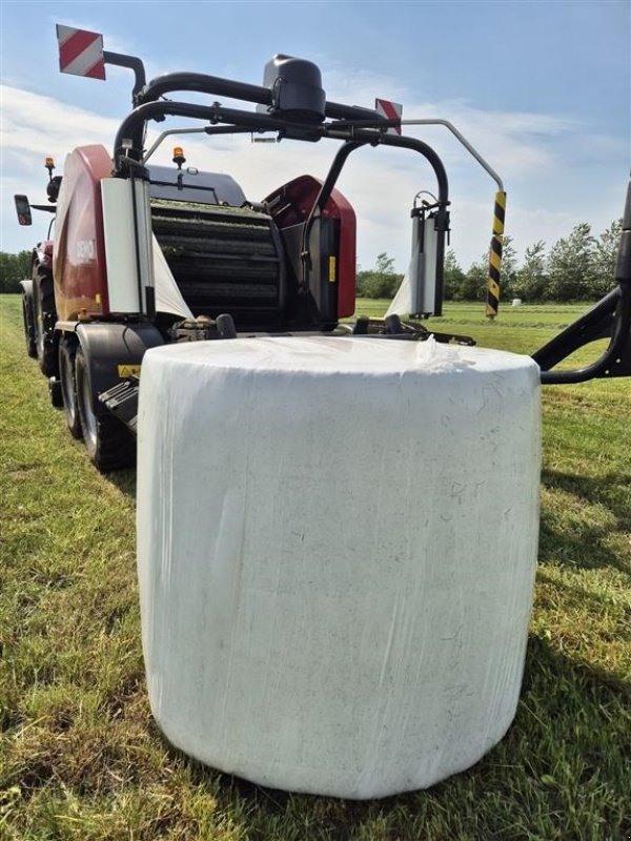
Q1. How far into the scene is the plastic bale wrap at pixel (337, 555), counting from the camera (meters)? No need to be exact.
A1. Close to 2.6 metres.

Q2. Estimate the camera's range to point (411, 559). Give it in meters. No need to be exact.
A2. I'd say 2.6 metres.

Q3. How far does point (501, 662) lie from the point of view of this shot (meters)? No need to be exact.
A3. About 2.8 metres from the camera.

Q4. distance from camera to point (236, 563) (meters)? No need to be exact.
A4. Its depth is about 2.7 metres.

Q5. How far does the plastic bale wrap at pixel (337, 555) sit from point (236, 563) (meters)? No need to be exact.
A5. Approximately 0.3 metres.

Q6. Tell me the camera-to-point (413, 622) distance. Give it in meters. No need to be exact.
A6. 2.7 metres.

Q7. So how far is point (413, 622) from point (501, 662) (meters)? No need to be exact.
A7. My estimate is 0.4 metres.

